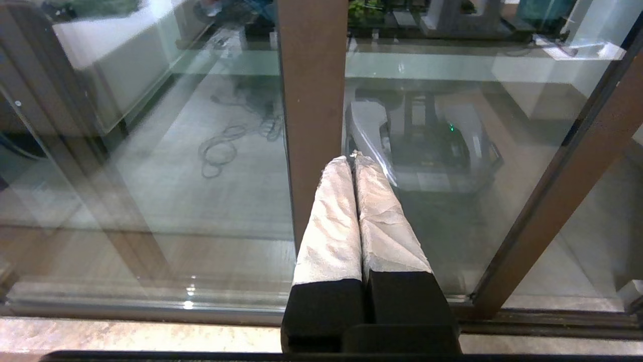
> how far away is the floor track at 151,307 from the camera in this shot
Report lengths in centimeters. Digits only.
100.6
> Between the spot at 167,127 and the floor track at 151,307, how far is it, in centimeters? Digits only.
71.4
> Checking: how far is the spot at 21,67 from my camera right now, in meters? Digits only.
0.473
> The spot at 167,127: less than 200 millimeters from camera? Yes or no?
No.
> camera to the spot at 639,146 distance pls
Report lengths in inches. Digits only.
21.2
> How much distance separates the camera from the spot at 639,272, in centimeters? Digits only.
81.7
